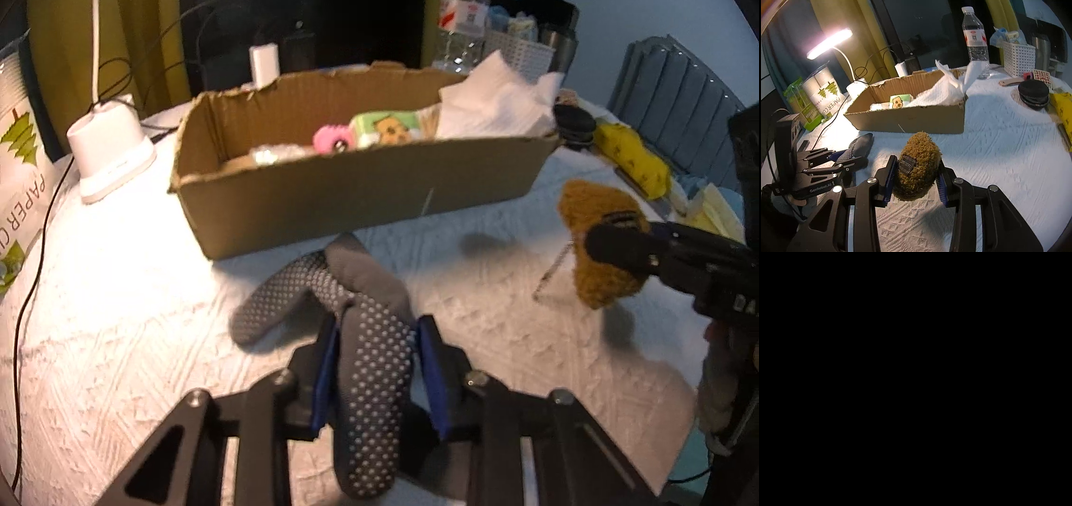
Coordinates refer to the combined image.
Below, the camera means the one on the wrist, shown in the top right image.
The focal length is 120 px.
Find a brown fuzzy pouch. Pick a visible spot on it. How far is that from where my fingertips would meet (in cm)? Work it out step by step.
Where the fingertips would meet: at (915, 159), depth: about 12.9 cm
Brown fuzzy pouch: at (918, 165), depth: about 9.4 cm
Ahead = object depth - fingertip depth = 9.4 - 12.9 = -3.5 cm
Right of the fingertips: about 0.2 cm
Down from the fingertips: about -0.5 cm
Total distance = sqrt(ahead^2 + right^2 + down^2) = sqrt((-3.5)^2 + 0.2^2 + (-0.5)^2) = 3.5 cm
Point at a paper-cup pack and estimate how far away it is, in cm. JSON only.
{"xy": [823, 91], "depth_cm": 37.5}
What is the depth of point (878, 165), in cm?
19.9
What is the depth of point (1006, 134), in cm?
15.5
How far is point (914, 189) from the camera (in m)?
0.088
